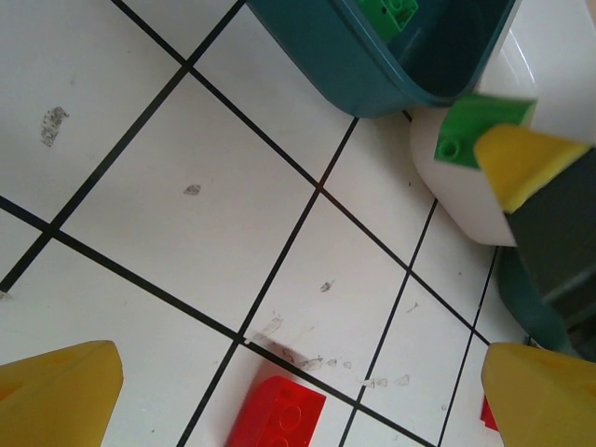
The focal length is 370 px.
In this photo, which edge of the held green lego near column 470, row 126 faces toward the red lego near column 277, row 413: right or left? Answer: left
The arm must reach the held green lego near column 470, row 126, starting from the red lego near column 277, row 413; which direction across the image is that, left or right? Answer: right
